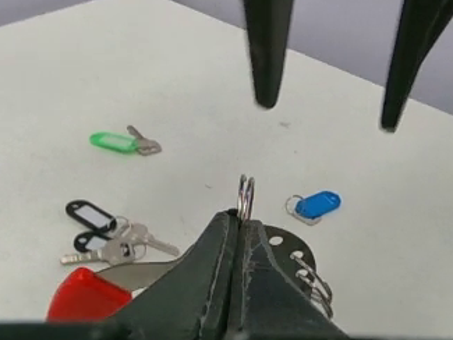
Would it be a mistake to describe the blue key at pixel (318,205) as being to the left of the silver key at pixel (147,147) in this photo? Yes.
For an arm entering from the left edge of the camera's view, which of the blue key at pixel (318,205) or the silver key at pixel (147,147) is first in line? The silver key.
